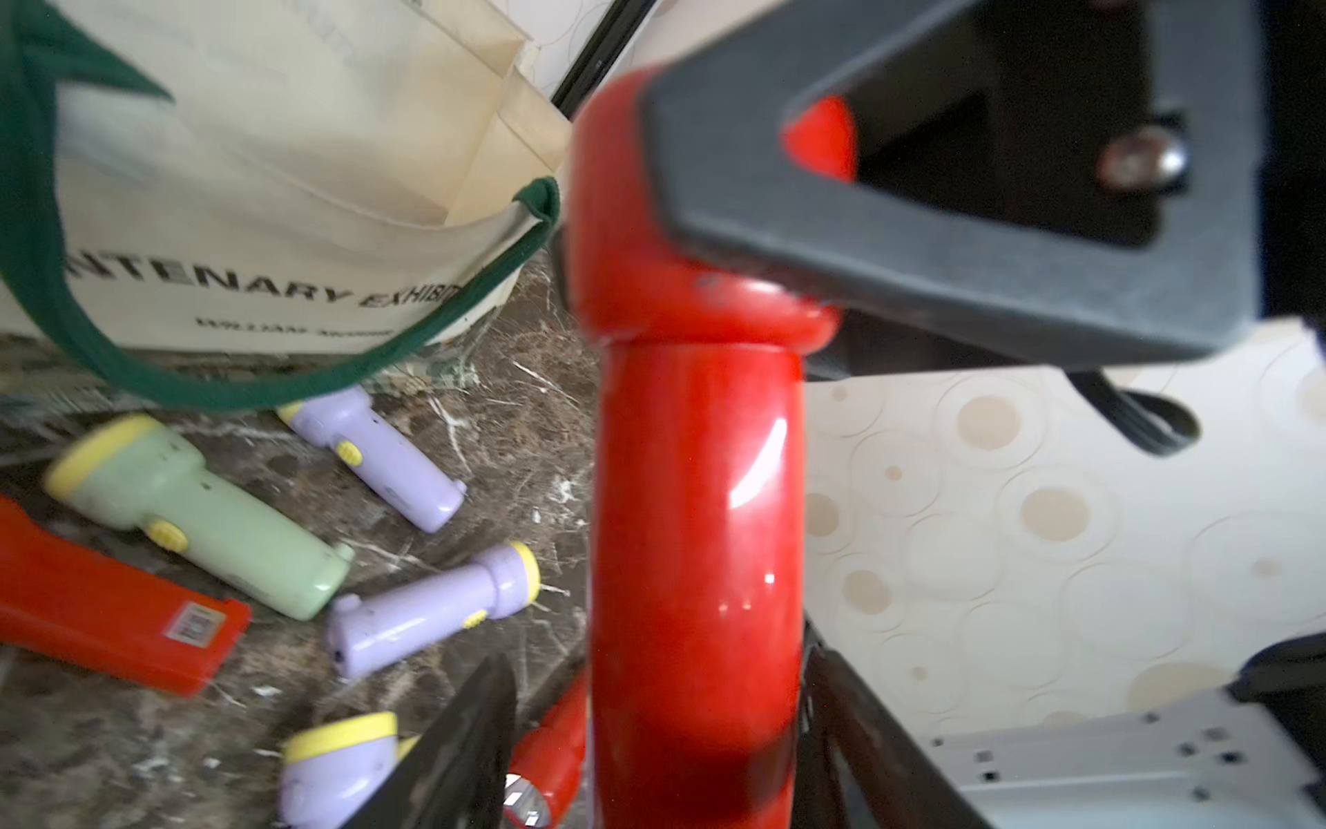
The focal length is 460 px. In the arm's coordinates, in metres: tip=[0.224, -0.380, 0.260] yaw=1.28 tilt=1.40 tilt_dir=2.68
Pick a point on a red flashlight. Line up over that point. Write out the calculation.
Red flashlight: pixel (696, 537)
Spot straight below the gripper: below the picture
Offset right in the picture ~ -0.029 m
Offset up in the picture ~ -0.001 m
Picture right, in the arm's axes = (cos(yaw), sin(yaw)) = (cos(1.28), sin(1.28)) = (0.287, 0.958)
Picture up, in the arm's axes = (-sin(yaw), cos(yaw)) = (-0.958, 0.287)
Move = offset right * picture right + offset up * picture up = -0.029 * (0.287, 0.958) + (-0.001) * (-0.958, 0.287) = (-0.007, -0.028) m
Target = tip + move = (0.224, -0.380) + (-0.007, -0.028) = (0.217, -0.408) m
Distance to move = sqrt((-0.007)**2 + (-0.028)**2) = 0.029 m
Lined up to begin with (within 0.02 m)? 0.029 >= 0.02, so no
